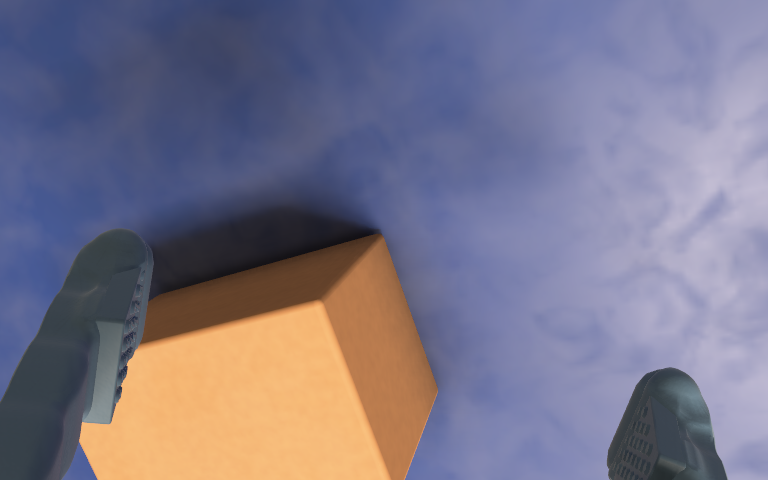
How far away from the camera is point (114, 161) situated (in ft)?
1.173

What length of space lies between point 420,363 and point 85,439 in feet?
0.515

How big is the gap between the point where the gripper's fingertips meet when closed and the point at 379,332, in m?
0.117

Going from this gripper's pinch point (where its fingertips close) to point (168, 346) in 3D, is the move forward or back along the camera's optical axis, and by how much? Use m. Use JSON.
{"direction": "forward", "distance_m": 0.096}

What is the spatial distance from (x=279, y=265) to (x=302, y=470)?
0.341 feet

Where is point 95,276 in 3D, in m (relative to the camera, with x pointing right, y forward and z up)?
(-0.064, 0.148, -0.008)

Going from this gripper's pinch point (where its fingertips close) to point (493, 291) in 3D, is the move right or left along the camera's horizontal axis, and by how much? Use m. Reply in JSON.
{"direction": "right", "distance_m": 0.052}

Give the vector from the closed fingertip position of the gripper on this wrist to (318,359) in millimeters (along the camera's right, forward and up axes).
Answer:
(-26, 79, -16)

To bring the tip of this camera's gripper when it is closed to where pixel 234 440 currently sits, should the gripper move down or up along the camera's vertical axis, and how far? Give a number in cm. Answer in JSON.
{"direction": "down", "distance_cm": 5.4}

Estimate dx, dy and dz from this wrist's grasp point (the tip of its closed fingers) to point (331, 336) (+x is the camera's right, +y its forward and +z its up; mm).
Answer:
(-21, 75, -7)

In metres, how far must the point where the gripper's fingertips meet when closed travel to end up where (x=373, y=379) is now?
0.102

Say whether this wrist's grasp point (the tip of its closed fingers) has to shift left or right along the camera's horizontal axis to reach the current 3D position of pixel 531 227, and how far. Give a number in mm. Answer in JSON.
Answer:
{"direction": "right", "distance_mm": 67}

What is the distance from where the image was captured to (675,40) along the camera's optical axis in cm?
27.0

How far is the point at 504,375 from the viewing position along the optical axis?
13.14 inches

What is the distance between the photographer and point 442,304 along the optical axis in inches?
13.04

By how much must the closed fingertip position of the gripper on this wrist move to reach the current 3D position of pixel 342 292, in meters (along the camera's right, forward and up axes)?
(-0.018, 0.092, 0.008)

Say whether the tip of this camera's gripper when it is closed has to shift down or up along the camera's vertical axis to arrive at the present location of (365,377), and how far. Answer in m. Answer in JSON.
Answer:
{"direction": "down", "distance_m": 0.026}

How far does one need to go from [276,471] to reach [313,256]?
10.1cm

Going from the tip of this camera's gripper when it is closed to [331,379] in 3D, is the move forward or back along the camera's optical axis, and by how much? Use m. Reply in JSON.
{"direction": "forward", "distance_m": 0.080}

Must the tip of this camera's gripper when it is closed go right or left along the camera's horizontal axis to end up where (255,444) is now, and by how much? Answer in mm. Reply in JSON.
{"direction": "left", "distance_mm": 54}
